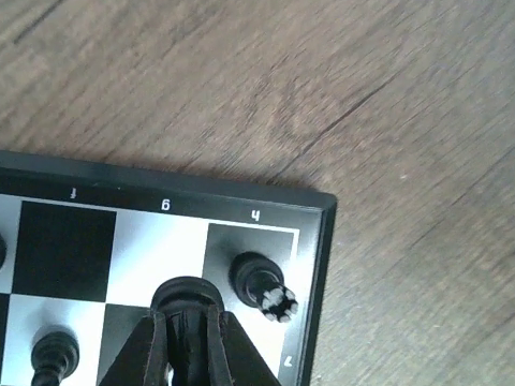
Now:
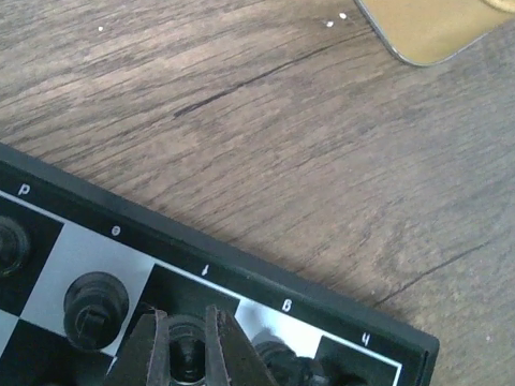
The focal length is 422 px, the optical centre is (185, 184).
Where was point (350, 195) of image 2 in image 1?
[226, 71]
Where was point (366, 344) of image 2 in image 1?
[257, 220]
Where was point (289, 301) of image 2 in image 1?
[167, 201]
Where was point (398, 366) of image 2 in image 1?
[295, 231]
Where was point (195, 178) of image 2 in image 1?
[55, 102]
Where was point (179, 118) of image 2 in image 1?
[20, 43]
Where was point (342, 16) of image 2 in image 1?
out of view
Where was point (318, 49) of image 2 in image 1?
out of view
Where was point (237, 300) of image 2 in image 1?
[113, 213]
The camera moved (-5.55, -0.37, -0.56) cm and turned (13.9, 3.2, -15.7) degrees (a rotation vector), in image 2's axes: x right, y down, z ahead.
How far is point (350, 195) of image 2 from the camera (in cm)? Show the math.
Match in image 1: (226, 71)
Lens distortion: small
With the camera's turn undone = (226, 71) rotated by (-13.9, -3.2, 15.7) degrees = (216, 187)
Shift in x = 216 - 350 = -134 px
Pixels from centre = 216 - 185 = 31 px
Depth = (focal length * move right - pixels from centre * move ahead) / shift = (422 * (-5.55) - 31 * (-0.56)) / (-134) = (-2342.1 - (-17.36)) / (-134) = -2324.74 / (-134) = 17.3 cm
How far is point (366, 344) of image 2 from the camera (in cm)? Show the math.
Match in image 1: (257, 220)
Lens distortion: small
With the camera's turn undone = (257, 220) rotated by (-13.9, -3.2, 15.7) degrees = (209, 342)
Shift in x = 209 - 366 = -157 px
Pixels from centre = 209 - 185 = 24 px
Depth = (focal length * move right - pixels from centre * move ahead) / shift = (422 * (-5.55) - 24 * (-0.56)) / (-157) = (-2342.1 - (-13.44)) / (-157) = -2328.66 / (-157) = 14.8 cm
